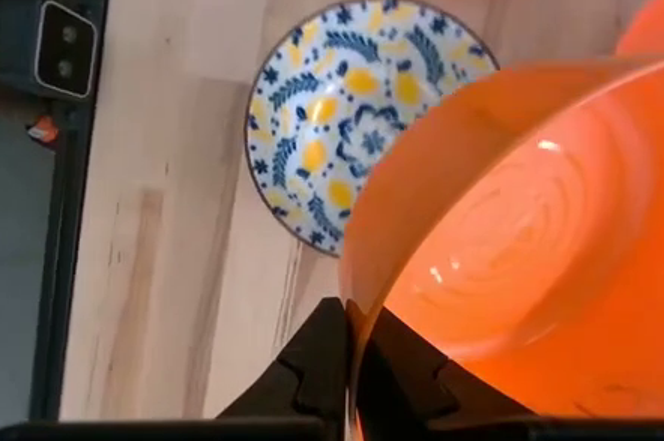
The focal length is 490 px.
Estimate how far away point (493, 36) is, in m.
0.267
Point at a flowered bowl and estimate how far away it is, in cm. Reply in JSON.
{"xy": [367, 65], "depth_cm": 25.5}
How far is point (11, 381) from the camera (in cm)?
100.1
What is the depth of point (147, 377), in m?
0.308
